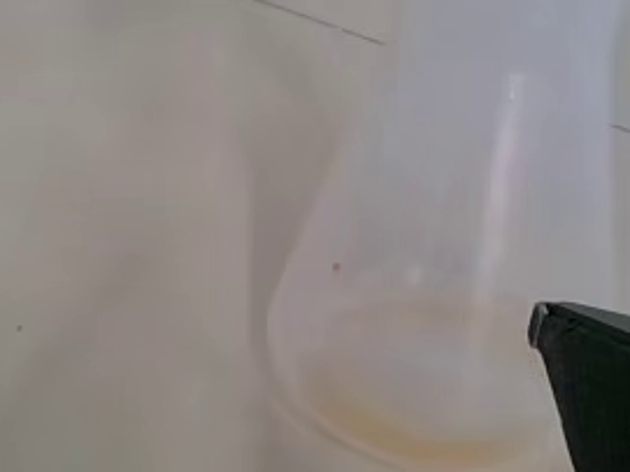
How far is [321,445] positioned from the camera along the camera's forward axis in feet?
0.769

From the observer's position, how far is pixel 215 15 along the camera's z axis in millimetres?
494

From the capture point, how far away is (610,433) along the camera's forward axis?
0.297 ft

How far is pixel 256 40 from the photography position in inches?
18.15

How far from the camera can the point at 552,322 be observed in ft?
0.346
